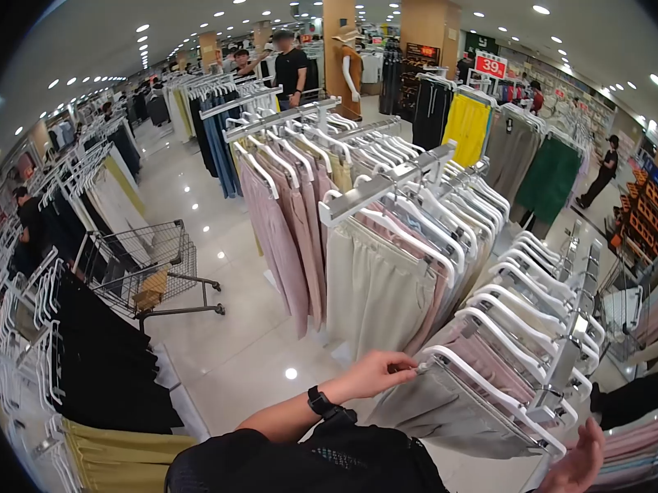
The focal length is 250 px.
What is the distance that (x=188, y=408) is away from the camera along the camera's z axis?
1.194 metres

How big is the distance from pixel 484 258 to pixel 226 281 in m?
1.807

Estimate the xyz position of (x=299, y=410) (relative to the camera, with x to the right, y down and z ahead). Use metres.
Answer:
(-0.056, 0.282, 0.369)

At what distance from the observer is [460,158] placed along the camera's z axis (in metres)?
1.756

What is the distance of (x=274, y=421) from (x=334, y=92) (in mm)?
3100

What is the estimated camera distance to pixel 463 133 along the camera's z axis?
161.2 cm

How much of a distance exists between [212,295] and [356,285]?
148.6 centimetres

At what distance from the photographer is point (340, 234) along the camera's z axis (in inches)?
24.75

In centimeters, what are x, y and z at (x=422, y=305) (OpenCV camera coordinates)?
(21.8, 13.7, 55.1)

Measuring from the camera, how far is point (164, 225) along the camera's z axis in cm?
139.5

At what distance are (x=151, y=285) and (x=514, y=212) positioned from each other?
8.867 feet

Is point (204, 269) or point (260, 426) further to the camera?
point (204, 269)

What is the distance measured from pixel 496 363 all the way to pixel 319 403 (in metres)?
0.338

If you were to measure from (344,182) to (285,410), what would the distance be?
2.178ft

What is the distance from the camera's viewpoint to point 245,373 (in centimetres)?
161.3

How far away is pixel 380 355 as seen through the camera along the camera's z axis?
16.24 inches

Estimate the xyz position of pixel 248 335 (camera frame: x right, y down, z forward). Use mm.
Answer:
(-599, 646, 1718)

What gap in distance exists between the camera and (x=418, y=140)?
2.077 meters

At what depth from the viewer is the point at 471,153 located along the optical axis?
1.683 metres
